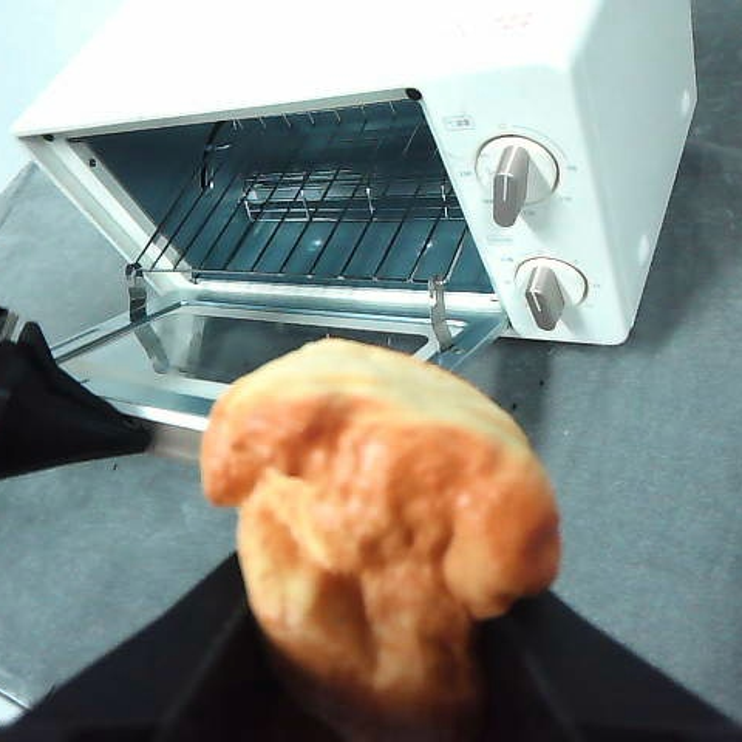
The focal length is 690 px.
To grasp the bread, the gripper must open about 3.9 centimeters.
